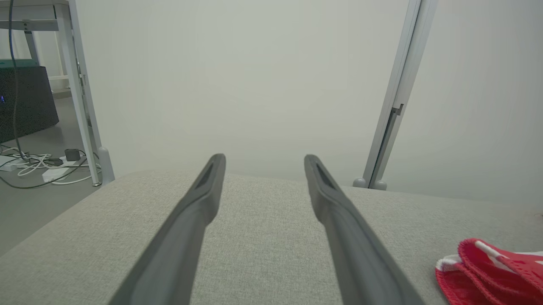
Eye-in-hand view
Distance of the spot at pixel column 305, row 37 from the lens? I need it in metres. -> 0.586
Which object has the greater depth, the spot at pixel column 261, row 41 or the spot at pixel column 370, row 179? -> spot at pixel column 370, row 179
does the spot at pixel column 114, row 77 sit closer to the lens than the spot at pixel column 411, row 80 does -> No.
What is the distance between the camera and the spot at pixel column 94, row 275? I need it in metres. -> 0.215
Depth of the spot at pixel column 252, row 191 from the viewer? I need it in metres. -> 0.390
The spot at pixel column 411, row 80 from the spot at pixel column 94, row 275, distance? I need it in metres. -> 0.784
Give an estimate of the distance between the spot at pixel column 114, row 77 and the spot at pixel column 370, row 179. I need it in metres. -> 0.952
